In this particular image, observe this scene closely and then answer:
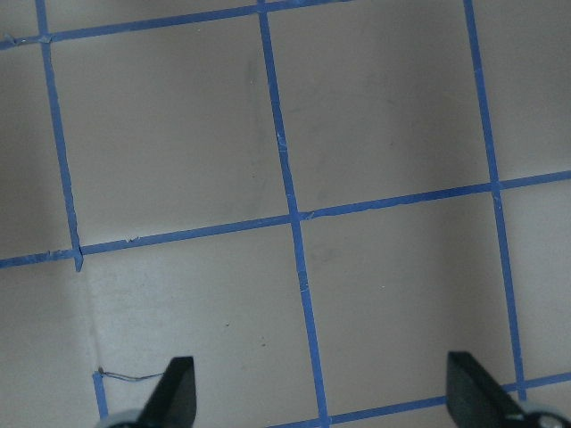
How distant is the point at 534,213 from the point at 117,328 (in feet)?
1.646

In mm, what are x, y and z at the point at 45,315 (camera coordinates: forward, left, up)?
(465, 272, -114)

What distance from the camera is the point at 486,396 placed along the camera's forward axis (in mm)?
116

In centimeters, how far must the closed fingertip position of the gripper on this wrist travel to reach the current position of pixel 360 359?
35.0

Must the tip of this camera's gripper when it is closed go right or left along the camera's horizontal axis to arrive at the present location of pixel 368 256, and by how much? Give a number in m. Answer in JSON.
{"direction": "right", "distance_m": 0.083}

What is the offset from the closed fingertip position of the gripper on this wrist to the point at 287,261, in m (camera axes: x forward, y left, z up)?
(0.316, 0.011, 0.003)

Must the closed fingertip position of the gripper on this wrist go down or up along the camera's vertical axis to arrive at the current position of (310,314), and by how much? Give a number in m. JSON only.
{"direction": "down", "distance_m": 0.058}

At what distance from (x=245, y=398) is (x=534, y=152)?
17.43 inches

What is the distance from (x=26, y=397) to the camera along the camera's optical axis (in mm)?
467

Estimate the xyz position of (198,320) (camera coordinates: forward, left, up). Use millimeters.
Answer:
(473, 101, -122)

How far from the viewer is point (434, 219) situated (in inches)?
19.01

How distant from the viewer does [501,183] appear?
485mm

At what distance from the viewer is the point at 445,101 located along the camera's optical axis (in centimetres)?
48.0

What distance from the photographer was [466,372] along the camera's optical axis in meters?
0.130

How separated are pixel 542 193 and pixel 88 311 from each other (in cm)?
54.1

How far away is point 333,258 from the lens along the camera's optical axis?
1.570ft

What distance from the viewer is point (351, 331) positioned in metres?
0.482

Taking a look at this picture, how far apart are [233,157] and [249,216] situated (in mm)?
69

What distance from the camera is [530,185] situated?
487 millimetres

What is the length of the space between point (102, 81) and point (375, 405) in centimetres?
48.4

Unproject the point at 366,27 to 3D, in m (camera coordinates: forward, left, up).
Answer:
(0.473, -0.090, 0.213)

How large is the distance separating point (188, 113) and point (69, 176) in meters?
0.150
